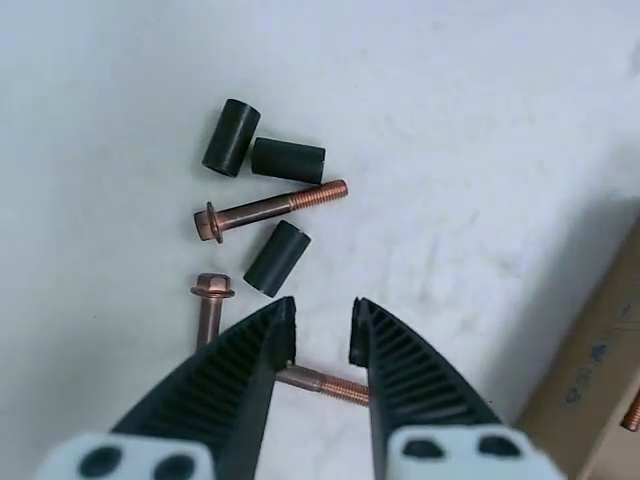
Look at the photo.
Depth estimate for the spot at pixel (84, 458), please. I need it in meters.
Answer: ~0.072 meters
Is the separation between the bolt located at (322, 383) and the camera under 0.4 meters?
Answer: Yes
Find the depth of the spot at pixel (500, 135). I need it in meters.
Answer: ~0.229 meters
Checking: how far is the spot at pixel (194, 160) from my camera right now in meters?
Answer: ~0.226 meters
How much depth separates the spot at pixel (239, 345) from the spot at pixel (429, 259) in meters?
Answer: ~0.117 meters
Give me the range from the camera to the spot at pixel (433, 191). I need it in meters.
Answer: ~0.227 meters
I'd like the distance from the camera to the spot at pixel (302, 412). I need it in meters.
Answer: ~0.222 meters
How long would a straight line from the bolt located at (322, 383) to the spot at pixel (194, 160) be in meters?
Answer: ~0.126 meters
